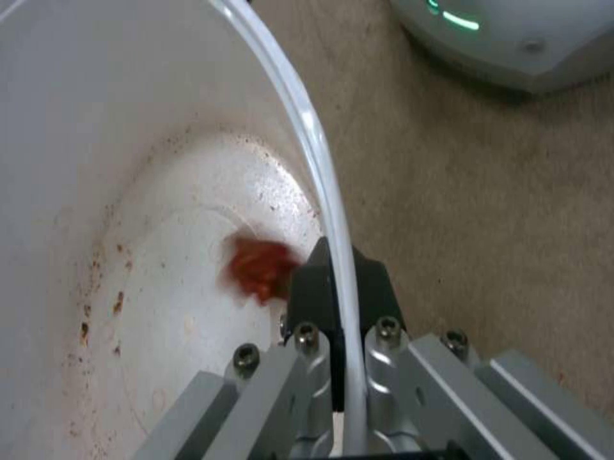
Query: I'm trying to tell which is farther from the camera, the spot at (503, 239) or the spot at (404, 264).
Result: The spot at (404, 264)
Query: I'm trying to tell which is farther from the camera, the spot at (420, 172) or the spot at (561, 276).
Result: The spot at (420, 172)
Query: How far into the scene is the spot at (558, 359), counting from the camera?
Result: 56.7 cm
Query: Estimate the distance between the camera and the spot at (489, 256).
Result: 61.3 cm
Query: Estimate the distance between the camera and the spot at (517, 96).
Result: 60.2 cm
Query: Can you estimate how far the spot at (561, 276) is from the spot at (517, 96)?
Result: 26.6 cm
